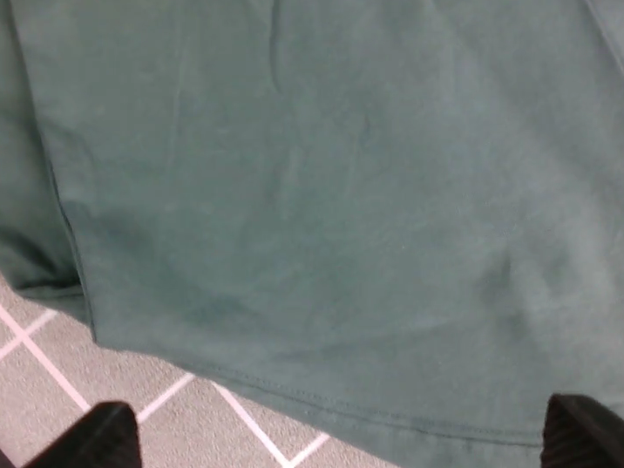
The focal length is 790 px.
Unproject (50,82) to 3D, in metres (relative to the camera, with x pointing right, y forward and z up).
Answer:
(-0.088, 0.271, 0.051)

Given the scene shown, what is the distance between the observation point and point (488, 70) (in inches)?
10.92

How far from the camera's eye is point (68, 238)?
25.7 cm

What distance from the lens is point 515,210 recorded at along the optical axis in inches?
11.03

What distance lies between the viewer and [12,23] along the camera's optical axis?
0.276 m

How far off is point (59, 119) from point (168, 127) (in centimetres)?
3.6

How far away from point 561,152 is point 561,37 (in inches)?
1.56

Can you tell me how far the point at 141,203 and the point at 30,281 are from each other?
4.7cm

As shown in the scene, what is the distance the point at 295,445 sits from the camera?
0.931 ft

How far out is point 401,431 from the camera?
28.1 centimetres

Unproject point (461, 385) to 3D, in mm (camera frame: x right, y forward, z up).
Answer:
(53, 281, -54)

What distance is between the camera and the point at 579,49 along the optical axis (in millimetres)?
278

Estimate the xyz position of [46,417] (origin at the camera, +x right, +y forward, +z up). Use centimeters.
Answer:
(-9.5, 28.2, -6.6)

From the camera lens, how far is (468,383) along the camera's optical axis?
0.281m

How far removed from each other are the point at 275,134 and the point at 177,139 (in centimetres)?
3.4

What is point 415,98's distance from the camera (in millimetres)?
277

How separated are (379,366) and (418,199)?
61mm

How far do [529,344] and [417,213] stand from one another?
0.062 m
